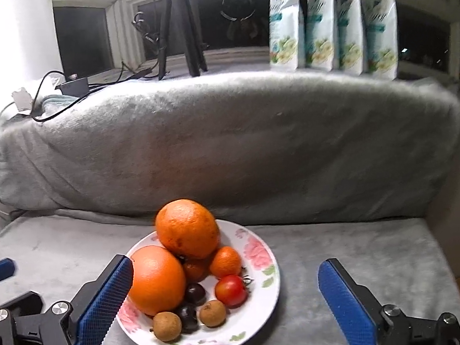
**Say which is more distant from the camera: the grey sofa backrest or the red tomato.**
the grey sofa backrest

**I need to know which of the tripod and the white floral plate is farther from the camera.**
the tripod

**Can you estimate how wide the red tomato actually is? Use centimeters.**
3.1 centimetres

